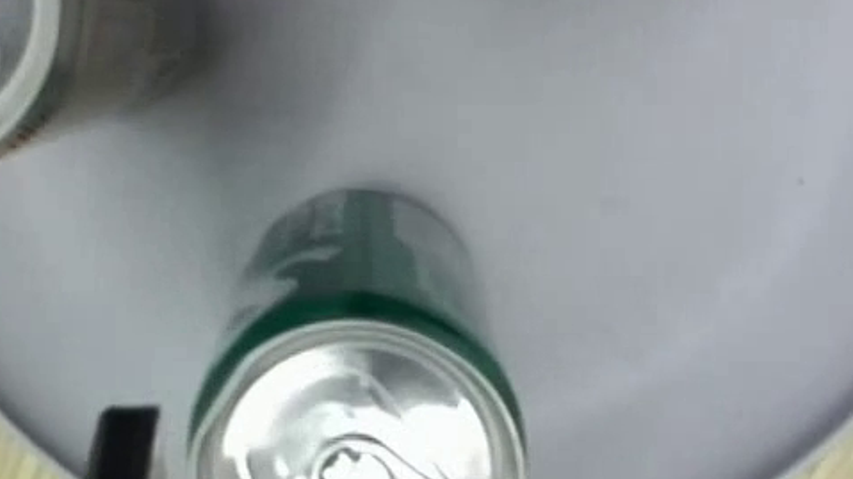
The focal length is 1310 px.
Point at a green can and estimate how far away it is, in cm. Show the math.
Position in the image: (357, 446)
Edges: (193, 461), (498, 363)
Apparent size = √((498 - 193)² + (461 - 363)²) = 320 px
Real size ≈ 5.2 cm
Distance from the camera = focal length · real size / apparent size = 1310 · 5.2 / 320 = 21.3 cm
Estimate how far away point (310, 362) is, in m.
0.211
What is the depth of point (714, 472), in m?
0.311
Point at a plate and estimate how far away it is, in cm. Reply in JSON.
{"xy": [690, 84], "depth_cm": 29.5}
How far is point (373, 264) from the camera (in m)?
0.235
